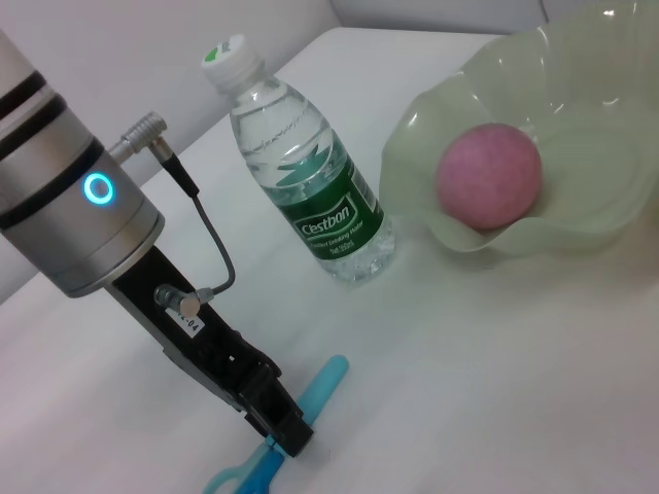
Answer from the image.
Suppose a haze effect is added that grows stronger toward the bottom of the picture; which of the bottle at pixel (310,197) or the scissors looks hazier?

The scissors.

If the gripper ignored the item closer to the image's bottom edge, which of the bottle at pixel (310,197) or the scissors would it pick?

The bottle.

